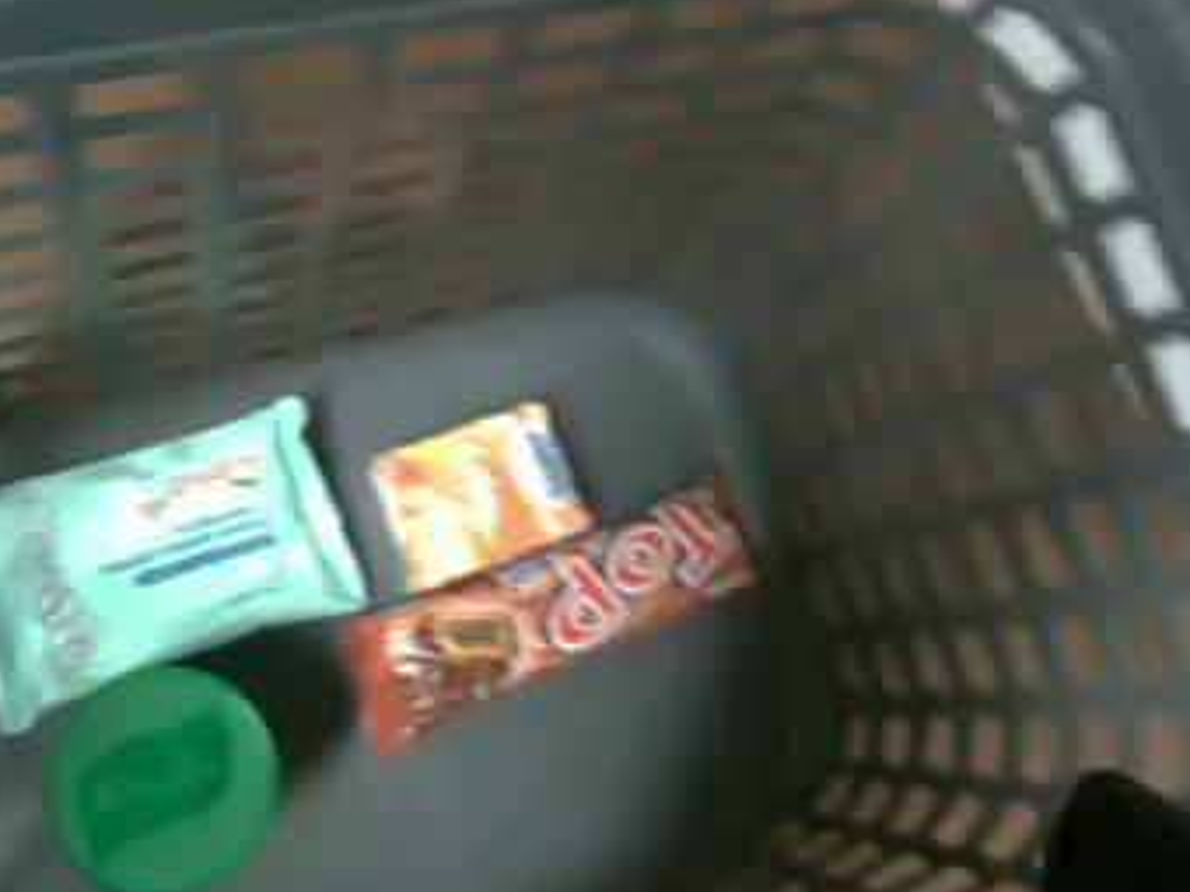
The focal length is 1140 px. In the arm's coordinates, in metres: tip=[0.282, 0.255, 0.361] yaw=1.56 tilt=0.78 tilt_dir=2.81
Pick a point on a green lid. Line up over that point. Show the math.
Green lid: at (166, 764)
Spot straight below the gripper: (228, 771)
Error right in the picture: about -0.018 m
Error up in the picture: about 0.002 m
Picture right, in the arm's axes = (cos(yaw), sin(yaw)) = (cos(1.56), sin(1.56)) = (0.011, 1.000)
Picture up, in the arm's axes = (-sin(yaw), cos(yaw)) = (-1.000, 0.011)
Move = error right * picture right + error up * picture up = -0.018 * (0.011, 1.000) + 0.002 * (-1.000, 0.011) = (-0.002, -0.018) m
Target = tip + move = (0.282, 0.255) + (-0.002, -0.018) = (0.280, 0.237) m
Distance to move = sqrt((-0.002)^2 + (-0.018)^2) = 0.018 m
Lined up already (within 0.02 m)? 0.018 < 0.02, so yes
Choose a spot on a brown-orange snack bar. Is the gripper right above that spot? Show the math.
Brown-orange snack bar: at (610, 585)
Spot straight below the gripper: (228, 771)
Error right in the picture: about 0.147 m
Error up in the picture: about 0.071 m
Picture right, in the arm's axes = (cos(yaw), sin(yaw)) = (cos(1.56), sin(1.56)) = (0.011, 1.000)
Picture up, in the arm's axes = (-sin(yaw), cos(yaw)) = (-1.000, 0.011)
Move = error right * picture right + error up * picture up = 0.147 * (0.011, 1.000) + 0.071 * (-1.000, 0.011) = (-0.069, 0.148) m
Target = tip + move = (0.282, 0.255) + (-0.069, 0.148) = (0.213, 0.403) m
Distance to move = sqrt((-0.069)^2 + 0.148^2) = 0.163 m
Lined up (within 0.02 m)? 0.163 >= 0.02, so no
